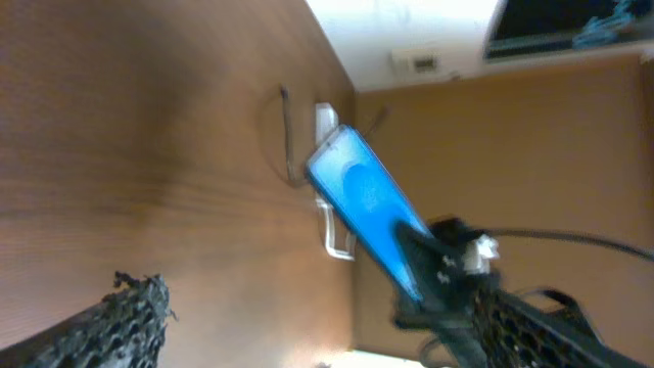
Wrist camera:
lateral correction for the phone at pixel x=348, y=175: right
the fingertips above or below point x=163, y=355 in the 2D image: above
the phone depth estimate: 294mm
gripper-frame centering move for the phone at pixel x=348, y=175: right: 19mm, then down: 50mm
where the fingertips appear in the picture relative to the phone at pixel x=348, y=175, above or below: below
